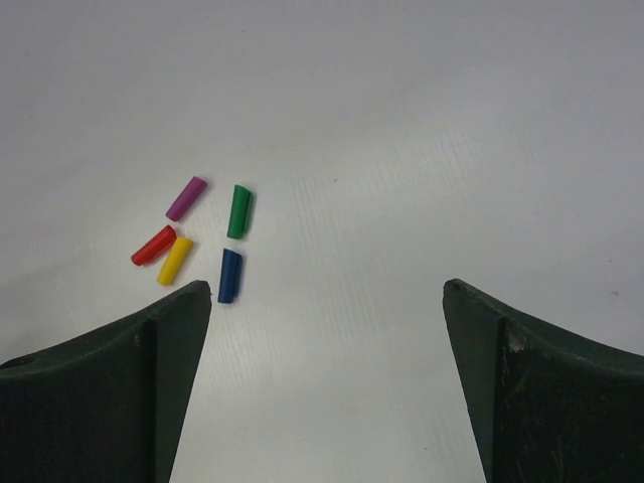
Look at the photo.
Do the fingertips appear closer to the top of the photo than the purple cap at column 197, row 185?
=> No
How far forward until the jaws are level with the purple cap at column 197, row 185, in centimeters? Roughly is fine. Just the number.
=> 16
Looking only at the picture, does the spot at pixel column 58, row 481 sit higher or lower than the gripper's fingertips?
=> Lower
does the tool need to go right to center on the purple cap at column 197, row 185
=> No
